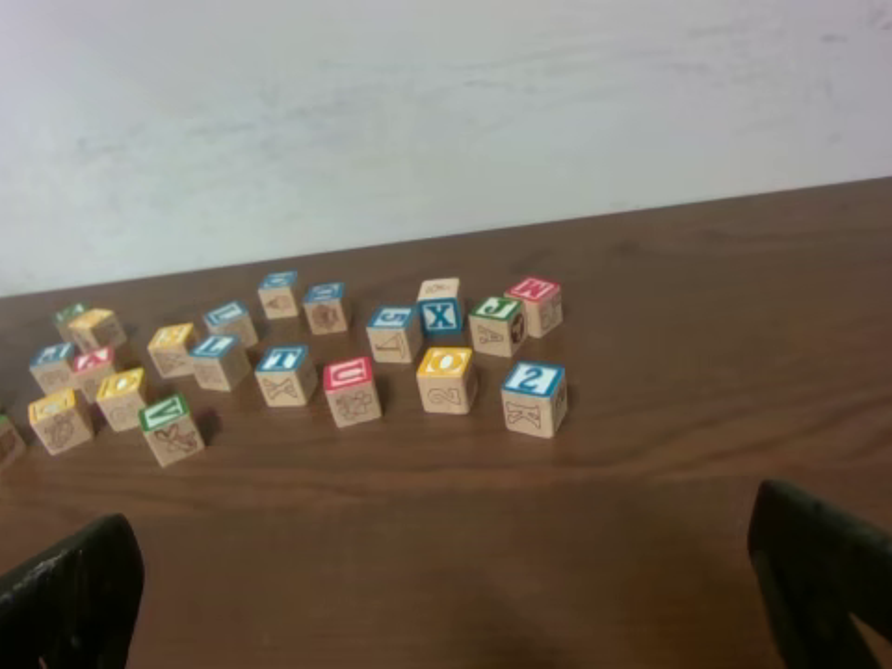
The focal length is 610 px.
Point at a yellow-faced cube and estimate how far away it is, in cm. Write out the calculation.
Position in the image: (62, 420)
Edges: (49, 397), (72, 446)
Size in pixels = sqrt((72 - 49)**2 + (446 - 397)**2) = 54 px
Physical size ~ 3.8 cm
Distance = focal length * physical size / size in pixels = 610 * 3.8 / 54 = 42.9 cm
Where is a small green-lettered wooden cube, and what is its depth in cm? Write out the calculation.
Position in the image: (168, 426)
Edges: (159, 404), (182, 458)
Size in pixels = sqrt((182 - 159)**2 + (458 - 404)**2) = 59 px
Physical size ~ 3.8 cm
Distance = focal length * physical size / size in pixels = 610 * 3.8 / 59 = 39.3 cm
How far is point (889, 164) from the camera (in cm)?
55.5
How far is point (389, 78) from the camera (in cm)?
54.7
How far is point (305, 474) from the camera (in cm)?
35.8
